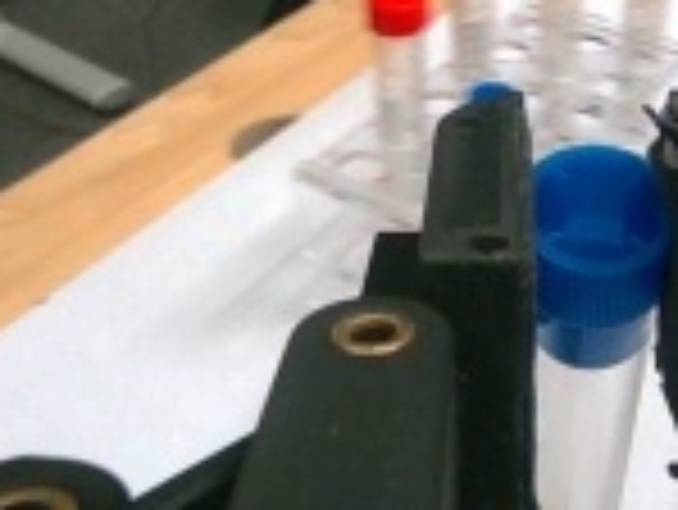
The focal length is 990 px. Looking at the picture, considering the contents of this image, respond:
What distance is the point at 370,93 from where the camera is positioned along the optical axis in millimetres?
506

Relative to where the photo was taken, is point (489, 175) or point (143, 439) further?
point (143, 439)

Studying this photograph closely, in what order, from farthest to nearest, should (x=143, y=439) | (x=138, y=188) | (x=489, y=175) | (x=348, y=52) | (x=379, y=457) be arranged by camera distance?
(x=348, y=52)
(x=138, y=188)
(x=143, y=439)
(x=489, y=175)
(x=379, y=457)

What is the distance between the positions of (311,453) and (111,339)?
0.34 meters

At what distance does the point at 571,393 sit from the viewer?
0.334 feet

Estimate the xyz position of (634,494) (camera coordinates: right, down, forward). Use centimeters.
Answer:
(9.5, 7.7, 31.6)

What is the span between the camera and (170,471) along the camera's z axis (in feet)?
1.13

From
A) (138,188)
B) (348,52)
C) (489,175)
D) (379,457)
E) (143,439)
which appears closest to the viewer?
(379,457)

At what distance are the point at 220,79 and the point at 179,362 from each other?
229 millimetres

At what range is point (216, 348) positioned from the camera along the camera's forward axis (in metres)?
0.38

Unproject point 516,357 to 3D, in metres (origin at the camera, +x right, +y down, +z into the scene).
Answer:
(0.014, 0.008, 0.076)

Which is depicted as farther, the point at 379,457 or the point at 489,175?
the point at 489,175

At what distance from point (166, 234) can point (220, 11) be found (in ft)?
5.17

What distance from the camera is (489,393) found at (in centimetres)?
7.7

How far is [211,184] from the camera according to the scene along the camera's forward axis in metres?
0.46

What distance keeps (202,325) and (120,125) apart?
0.18 metres

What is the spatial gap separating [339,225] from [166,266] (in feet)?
0.23

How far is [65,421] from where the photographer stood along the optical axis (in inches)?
14.29

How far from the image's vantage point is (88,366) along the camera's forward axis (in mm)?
381

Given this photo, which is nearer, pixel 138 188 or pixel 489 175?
pixel 489 175

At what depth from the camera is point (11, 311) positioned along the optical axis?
1.432 ft

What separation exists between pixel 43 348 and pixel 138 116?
0.612ft

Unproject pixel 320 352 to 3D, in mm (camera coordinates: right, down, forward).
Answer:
(-1, 6, 68)
